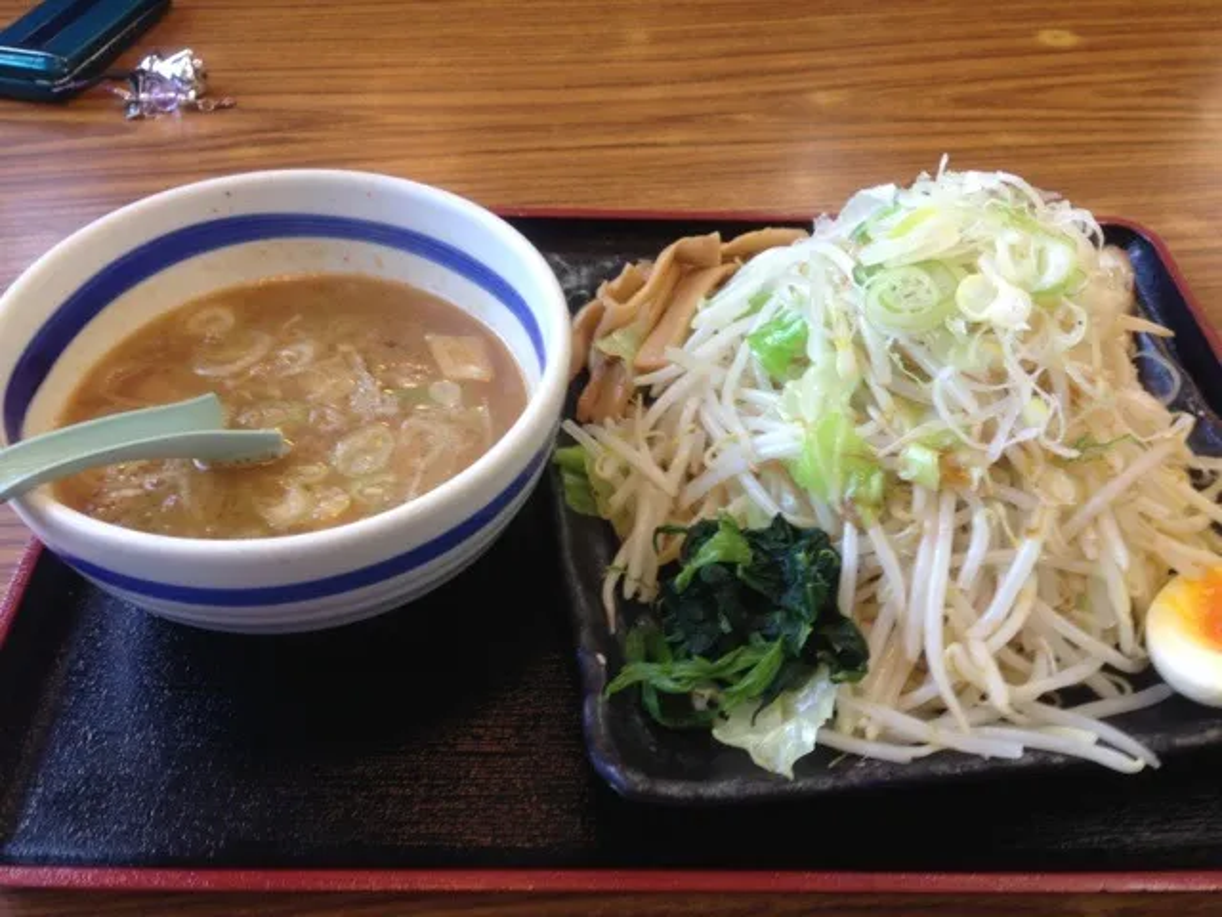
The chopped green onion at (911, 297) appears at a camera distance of 0.495 m.
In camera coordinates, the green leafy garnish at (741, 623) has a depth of 0.474 m.
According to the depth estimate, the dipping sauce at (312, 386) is 0.484 m from the camera.
